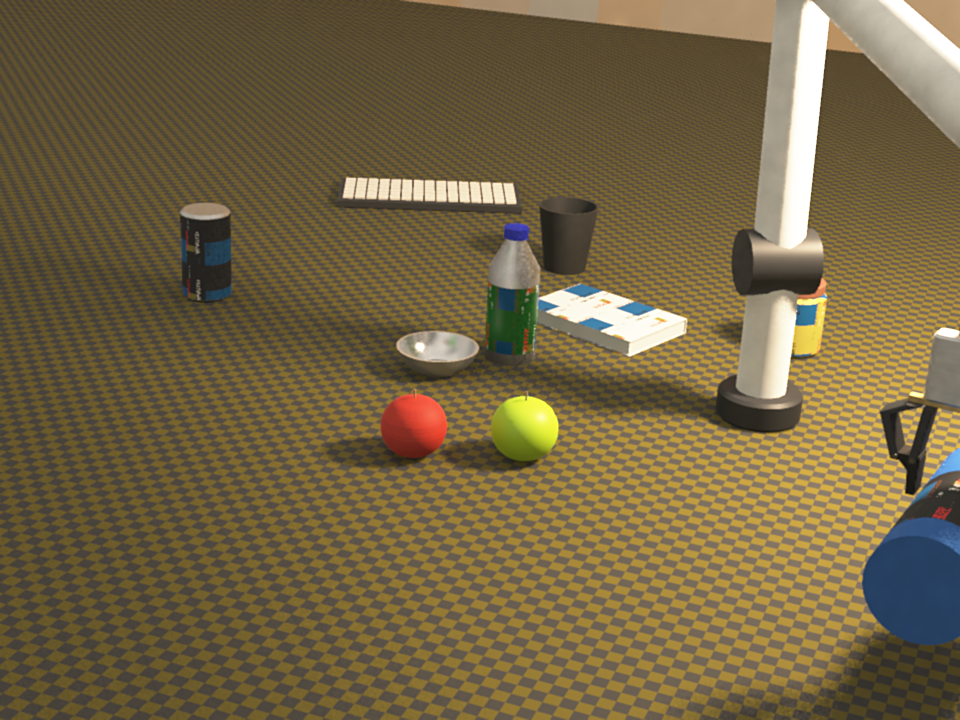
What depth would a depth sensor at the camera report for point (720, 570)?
144 centimetres
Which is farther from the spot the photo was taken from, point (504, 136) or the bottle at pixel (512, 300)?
point (504, 136)
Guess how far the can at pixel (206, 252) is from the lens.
201 centimetres
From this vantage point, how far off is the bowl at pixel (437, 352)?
189 centimetres
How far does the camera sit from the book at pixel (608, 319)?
200 centimetres
